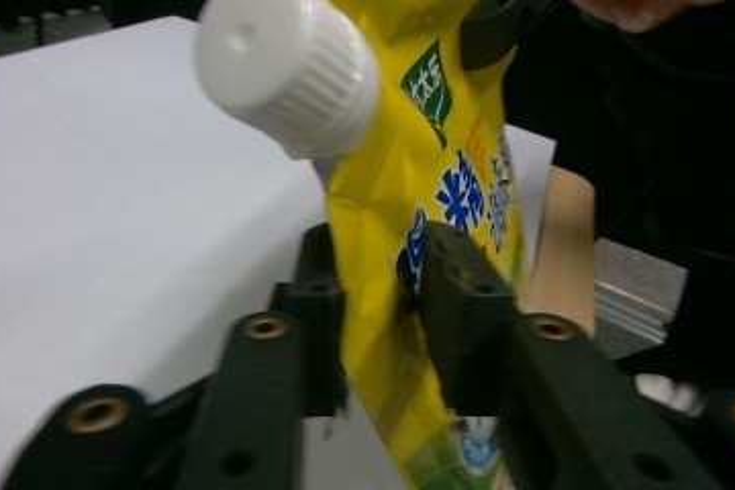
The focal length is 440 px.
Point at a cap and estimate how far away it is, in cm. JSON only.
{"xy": [286, 70], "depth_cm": 6.6}
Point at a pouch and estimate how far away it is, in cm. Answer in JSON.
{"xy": [439, 174], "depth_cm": 12.6}
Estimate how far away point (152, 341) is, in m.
0.214
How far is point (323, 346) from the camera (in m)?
0.081
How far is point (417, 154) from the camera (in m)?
0.115
